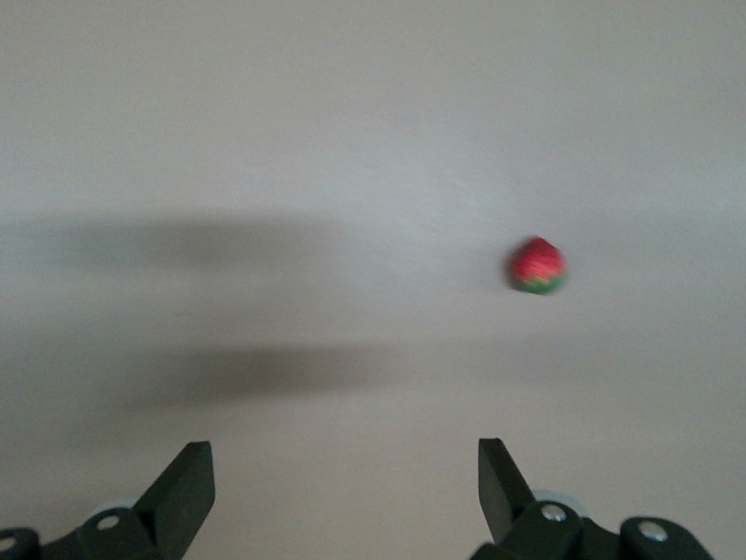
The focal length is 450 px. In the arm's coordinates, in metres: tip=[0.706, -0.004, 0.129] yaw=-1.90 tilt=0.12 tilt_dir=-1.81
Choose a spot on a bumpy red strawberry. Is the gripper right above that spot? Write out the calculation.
Bumpy red strawberry: pixel (537, 267)
Spot straight below the gripper: (333, 352)
Gap right in the image ~ 0.129 m
Gap up in the image ~ 0.055 m
Image right, in the arm's axes = (cos(yaw), sin(yaw)) = (cos(-1.90), sin(-1.90)) = (-0.323, -0.946)
Image up, in the arm's axes = (-sin(yaw), cos(yaw)) = (0.946, -0.323)
Move = gap right * image right + gap up * image up = 0.129 * (-0.323, -0.946) + 0.055 * (0.946, -0.323) = (0.010, -0.140) m
Target = tip + move = (0.706, -0.004) + (0.010, -0.140) = (0.716, -0.144) m
Length of the move = sqrt(0.010**2 + (-0.140)**2) = 0.140 m
Lined up (within 0.02 m)? 0.140 >= 0.02, so no
